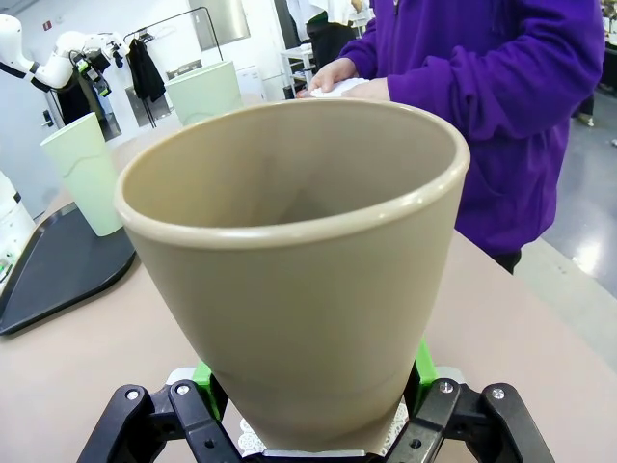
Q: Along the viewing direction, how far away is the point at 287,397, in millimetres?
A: Approximately 83 millimetres
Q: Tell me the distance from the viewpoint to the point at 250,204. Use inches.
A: Approximately 4.7 inches
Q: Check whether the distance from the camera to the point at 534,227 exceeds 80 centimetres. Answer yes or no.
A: No
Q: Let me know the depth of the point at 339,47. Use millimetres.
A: Approximately 1999 millimetres
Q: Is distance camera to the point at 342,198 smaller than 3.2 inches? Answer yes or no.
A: No
